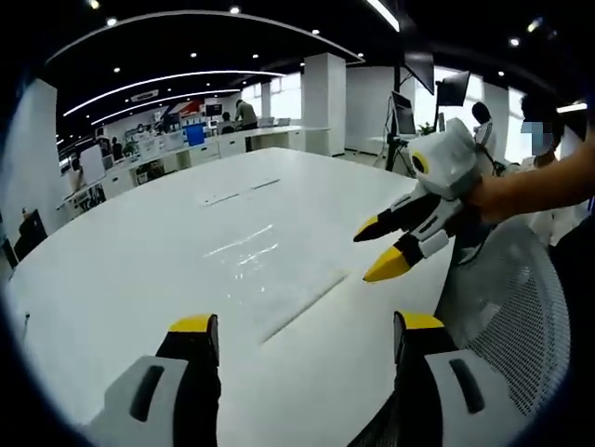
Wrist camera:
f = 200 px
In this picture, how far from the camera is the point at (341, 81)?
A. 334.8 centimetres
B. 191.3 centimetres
A. 334.8 centimetres
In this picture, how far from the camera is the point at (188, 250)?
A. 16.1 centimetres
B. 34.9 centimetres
B. 34.9 centimetres
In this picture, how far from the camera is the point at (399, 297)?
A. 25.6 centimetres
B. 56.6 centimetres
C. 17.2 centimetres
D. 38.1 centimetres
A. 25.6 centimetres
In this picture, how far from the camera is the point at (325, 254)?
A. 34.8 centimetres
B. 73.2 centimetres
A. 34.8 centimetres
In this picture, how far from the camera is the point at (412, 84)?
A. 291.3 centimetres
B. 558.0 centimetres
A. 291.3 centimetres
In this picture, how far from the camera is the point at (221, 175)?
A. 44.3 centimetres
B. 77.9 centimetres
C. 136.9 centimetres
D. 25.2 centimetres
B. 77.9 centimetres
